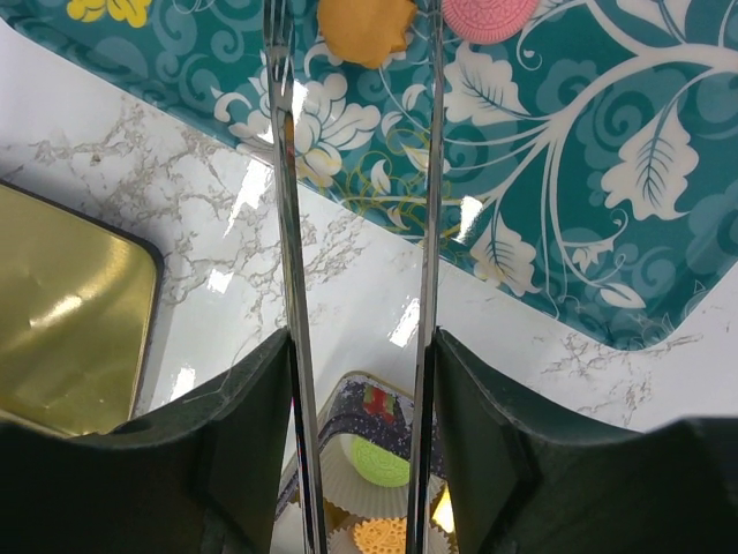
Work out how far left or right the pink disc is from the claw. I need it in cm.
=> right by 5.3
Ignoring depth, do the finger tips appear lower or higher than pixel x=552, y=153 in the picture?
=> lower
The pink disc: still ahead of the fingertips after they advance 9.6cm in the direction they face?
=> yes
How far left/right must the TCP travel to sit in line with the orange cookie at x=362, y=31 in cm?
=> right by 0.1
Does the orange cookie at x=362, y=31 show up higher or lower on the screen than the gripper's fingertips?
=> higher
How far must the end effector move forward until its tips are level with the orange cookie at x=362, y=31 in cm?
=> 12.7
